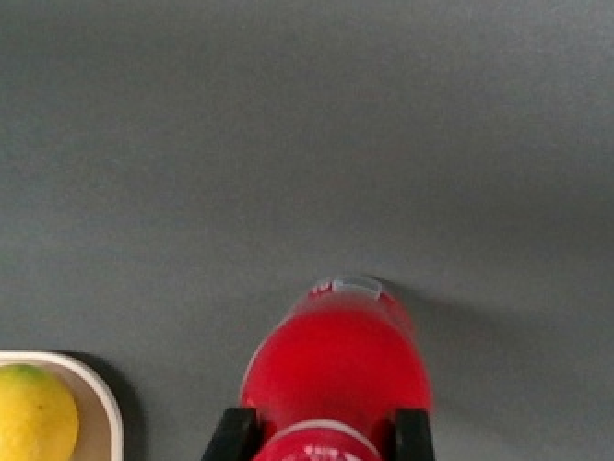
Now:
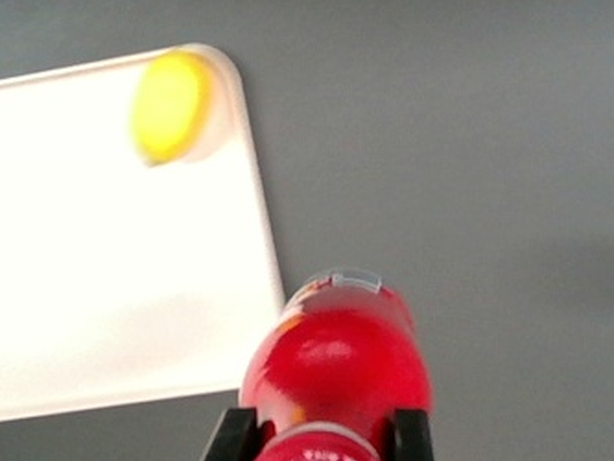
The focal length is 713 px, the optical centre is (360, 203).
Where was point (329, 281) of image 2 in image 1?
moved
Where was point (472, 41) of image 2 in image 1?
[546, 435]
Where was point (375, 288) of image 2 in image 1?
moved
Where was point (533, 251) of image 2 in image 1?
out of view
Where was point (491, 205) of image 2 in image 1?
out of view
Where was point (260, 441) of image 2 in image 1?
on the gripper
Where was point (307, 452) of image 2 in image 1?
moved
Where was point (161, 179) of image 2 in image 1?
out of view
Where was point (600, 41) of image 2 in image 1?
out of view
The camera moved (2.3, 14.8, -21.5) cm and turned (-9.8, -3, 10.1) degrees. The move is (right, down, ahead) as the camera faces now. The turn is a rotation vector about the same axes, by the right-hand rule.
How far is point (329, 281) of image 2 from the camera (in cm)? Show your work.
In image 1: it moved, so can't triangulate
Depth: about 22.6 cm
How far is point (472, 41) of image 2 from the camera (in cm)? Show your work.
In image 1: (546, 435)
Lens distortion: small
Without the rotation = (546, 435) rotated by (9.8, 3, -10.1) degrees = (606, 271)
Parallax in y = 271 - 41 = 230 px
Pixels from centre = 271 - 203 = 68 px
Depth = (focal length * move down - pixels from centre * move ahead) / parallax = (713 * 14.8 - 68 * (-21.5)) / 230 = (10552.4 - (-1462)) / 230 = 12014.4 / 230 = 52.2 cm
